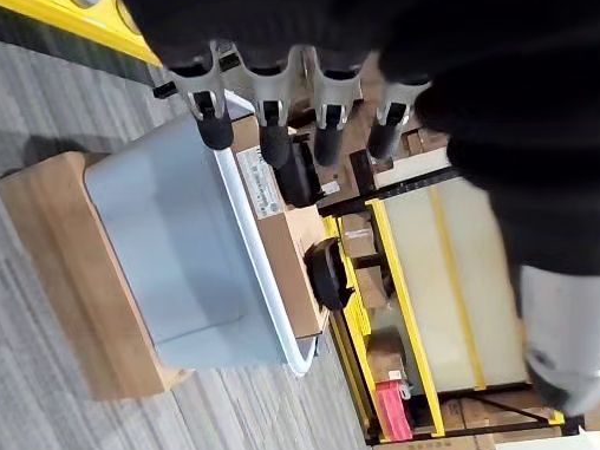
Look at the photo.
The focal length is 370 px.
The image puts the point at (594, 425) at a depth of 81.4 in.
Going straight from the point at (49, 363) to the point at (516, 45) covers 33.0 in.
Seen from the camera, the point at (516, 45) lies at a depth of 3.5 in.
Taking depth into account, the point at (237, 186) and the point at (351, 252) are 63.7 in apart.
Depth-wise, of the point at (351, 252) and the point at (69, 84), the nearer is the point at (69, 84).
